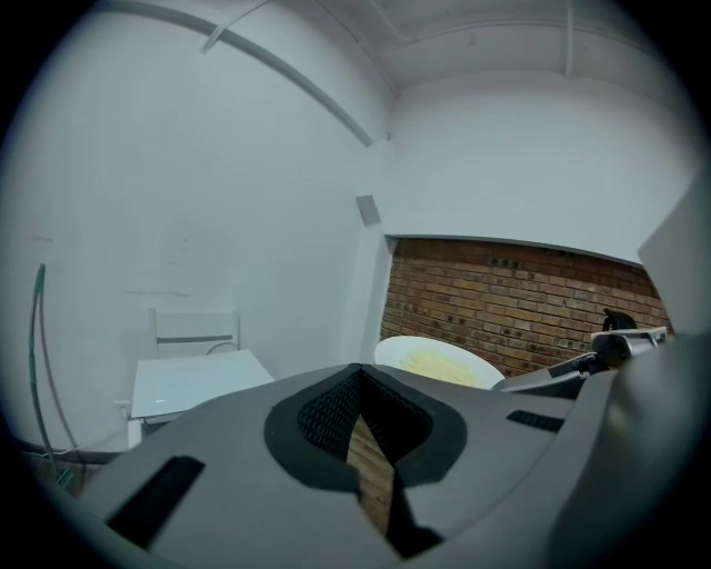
[INFO] the point at [386, 230] depth (from camera): 114.6 centimeters
[INFO] the point at [398, 250] depth (from camera): 127.3 centimeters
[INFO] the point at [500, 278] depth (from camera): 84.5 centimeters
[INFO] the point at [367, 270] depth (from camera): 116.0 centimeters
[INFO] the point at [282, 339] depth (from camera): 82.4 centimeters
[INFO] the point at [283, 282] depth (from camera): 79.1 centimeters
[INFO] true distance the point at [398, 250] to the point at [386, 230]: 20.8 centimeters
[INFO] the point at [260, 390] depth estimate: 6.8 centimeters
